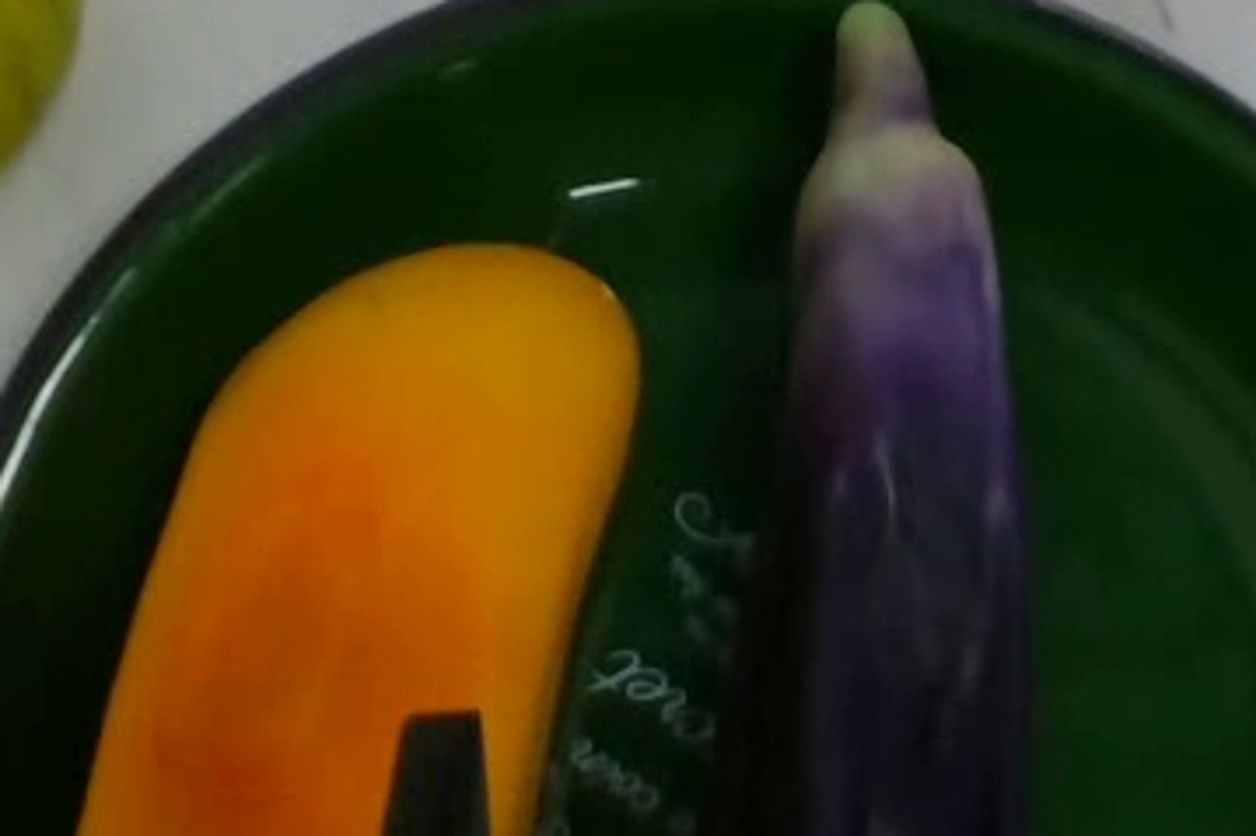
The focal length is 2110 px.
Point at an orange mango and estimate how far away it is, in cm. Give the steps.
Pixel: (400, 480)
Opposite edges: (150, 573), (562, 673)
Apparent size = sqrt((562 - 150)^2 + (673 - 573)^2) = 424 px
Real size: about 5.3 cm
Distance = focal length * real size / apparent size = 2110 * 5.3 / 424 = 26.4 cm
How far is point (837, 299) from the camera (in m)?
0.277
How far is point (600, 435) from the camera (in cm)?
27.8
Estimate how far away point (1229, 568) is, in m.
0.301
